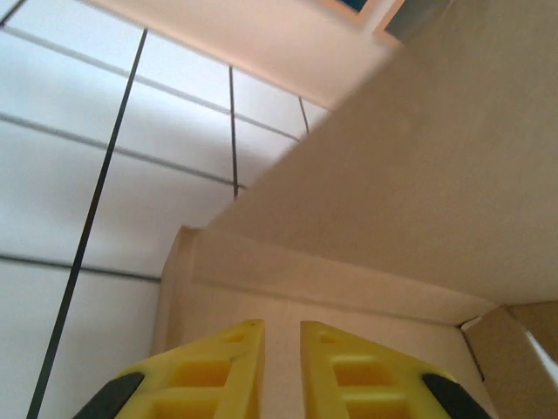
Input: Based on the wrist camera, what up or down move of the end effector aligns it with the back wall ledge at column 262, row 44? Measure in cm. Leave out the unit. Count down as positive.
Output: -6.9
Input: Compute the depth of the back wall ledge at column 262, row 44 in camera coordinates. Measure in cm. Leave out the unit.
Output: 43.7
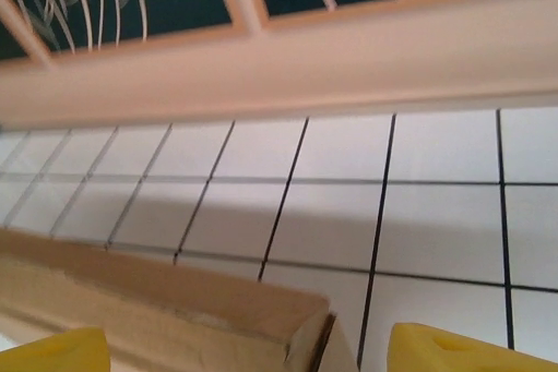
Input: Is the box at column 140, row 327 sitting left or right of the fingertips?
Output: left
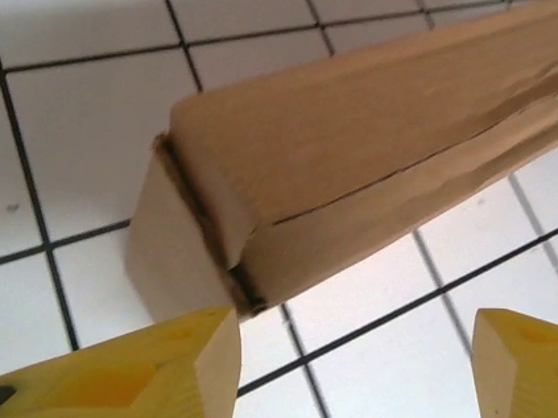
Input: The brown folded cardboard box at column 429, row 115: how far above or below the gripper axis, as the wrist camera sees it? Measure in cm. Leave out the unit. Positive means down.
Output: -1.2
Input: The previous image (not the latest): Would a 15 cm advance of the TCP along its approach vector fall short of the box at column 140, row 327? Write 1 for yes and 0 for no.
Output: 0
